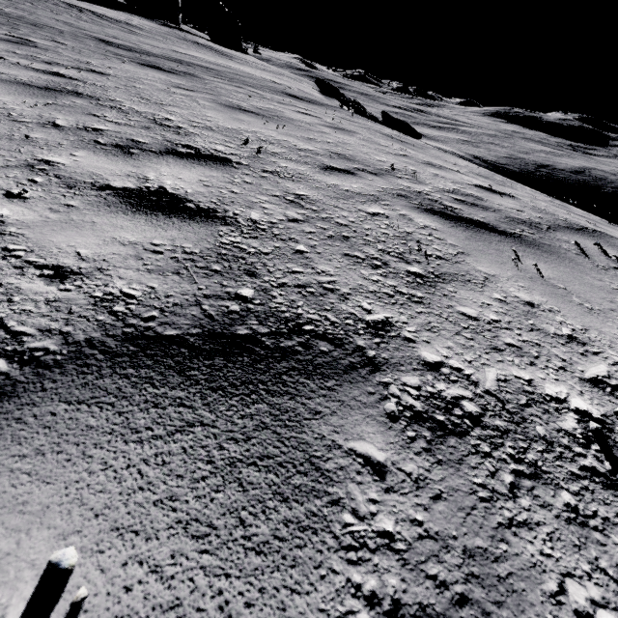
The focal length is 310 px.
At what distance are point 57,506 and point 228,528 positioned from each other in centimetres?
31

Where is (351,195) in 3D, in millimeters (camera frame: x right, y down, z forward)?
(353, -931, 2535)

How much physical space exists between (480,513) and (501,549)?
0.07m

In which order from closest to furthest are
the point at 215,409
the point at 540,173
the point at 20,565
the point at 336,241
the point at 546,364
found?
the point at 20,565
the point at 215,409
the point at 546,364
the point at 336,241
the point at 540,173

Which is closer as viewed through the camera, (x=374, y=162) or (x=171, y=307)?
(x=171, y=307)

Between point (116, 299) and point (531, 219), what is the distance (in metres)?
3.83

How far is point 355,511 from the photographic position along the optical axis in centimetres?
67

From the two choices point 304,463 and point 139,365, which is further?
point 139,365

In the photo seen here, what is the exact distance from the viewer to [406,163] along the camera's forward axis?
4273mm

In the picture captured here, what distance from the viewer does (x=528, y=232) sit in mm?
2822

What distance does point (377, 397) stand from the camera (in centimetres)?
93

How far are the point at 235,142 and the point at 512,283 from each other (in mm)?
2799

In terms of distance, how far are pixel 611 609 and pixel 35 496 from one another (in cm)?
115

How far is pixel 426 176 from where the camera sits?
3881mm

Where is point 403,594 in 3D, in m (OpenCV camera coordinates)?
(0.17, 0.53, 0.57)

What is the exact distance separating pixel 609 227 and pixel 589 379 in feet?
17.7

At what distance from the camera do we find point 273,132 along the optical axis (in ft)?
13.0

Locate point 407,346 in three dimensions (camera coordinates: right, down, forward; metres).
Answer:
(0.36, 0.14, 1.15)

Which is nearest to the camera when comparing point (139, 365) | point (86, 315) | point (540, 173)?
point (139, 365)

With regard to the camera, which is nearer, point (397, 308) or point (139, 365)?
point (139, 365)

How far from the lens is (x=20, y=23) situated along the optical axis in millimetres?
8852

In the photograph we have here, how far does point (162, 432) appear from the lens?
2.34 ft

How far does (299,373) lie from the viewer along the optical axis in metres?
0.94
